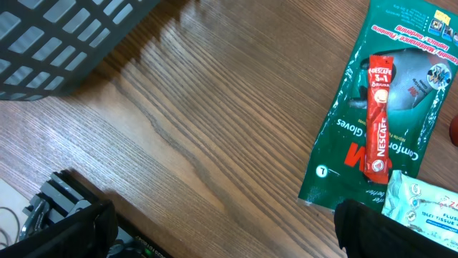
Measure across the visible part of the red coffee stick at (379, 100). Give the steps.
Actual size ≈ 15.4 cm
Edge pixels: (376, 182), (381, 56)
Apparent size = √((381 − 376)² + (182 − 56)²) = 126 px
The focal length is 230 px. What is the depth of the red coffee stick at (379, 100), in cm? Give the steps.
Distance = focal length × actual size ÷ apparent size = 230 × 15.4 ÷ 126 = 28.1 cm
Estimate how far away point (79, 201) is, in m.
0.271
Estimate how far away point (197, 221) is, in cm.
29.5
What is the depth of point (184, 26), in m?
0.305
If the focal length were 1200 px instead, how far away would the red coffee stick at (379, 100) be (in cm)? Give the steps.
Distance = focal length × actual size ÷ apparent size = 1200 × 15.4 ÷ 126 = 146.7 cm
